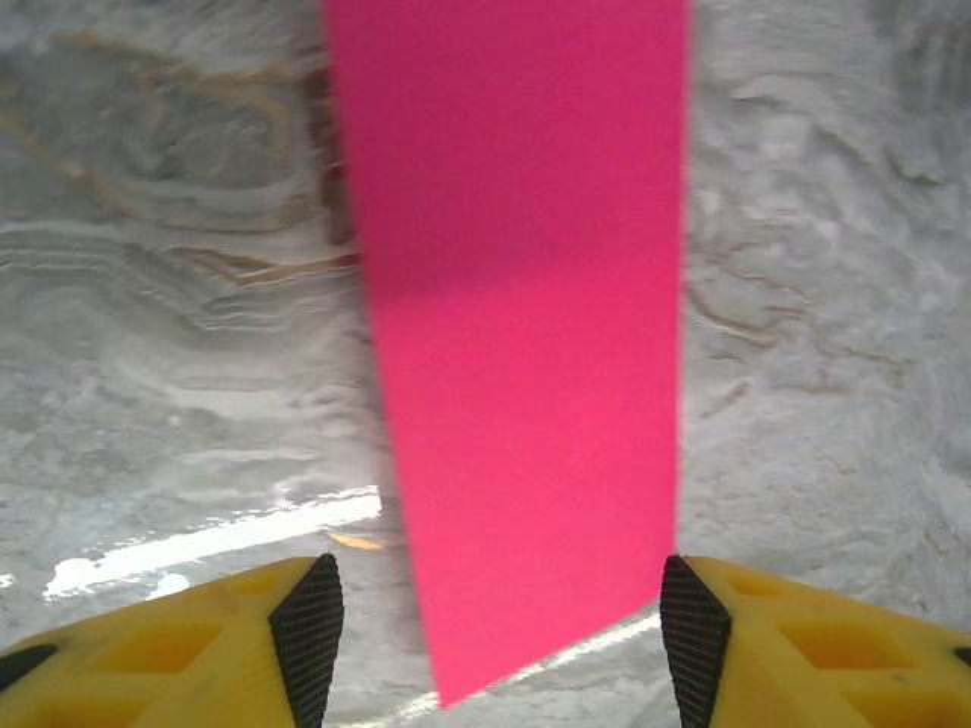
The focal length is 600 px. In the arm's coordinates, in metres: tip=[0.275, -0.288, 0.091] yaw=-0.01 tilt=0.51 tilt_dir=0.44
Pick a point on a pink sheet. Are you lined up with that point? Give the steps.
Pink sheet: pixel (513, 128)
Going straight down, the gripper lands at: (372, 436)
Offset right in the image: about 0.035 m
Offset up in the image: about 0.078 m
Image right, in the arm's axes = (cos(yaw), sin(yaw)) = (cos(-0.01), sin(-0.01)) = (1.000, -0.010)
Image up, in the arm's axes = (-sin(yaw), cos(yaw)) = (0.010, 1.000)
Move = offset right * image right + offset up * image up = 0.035 * (1.000, -0.010) + 0.078 * (0.010, 1.000) = (0.036, 0.078) m
New position = tip + move = (0.275, -0.288) + (0.036, 0.078) = (0.311, -0.210) m
Length of the move = sqrt(0.036^2 + 0.078^2) = 0.086 m
Lined up (within 0.02 m)? 0.086 >= 0.02, so no
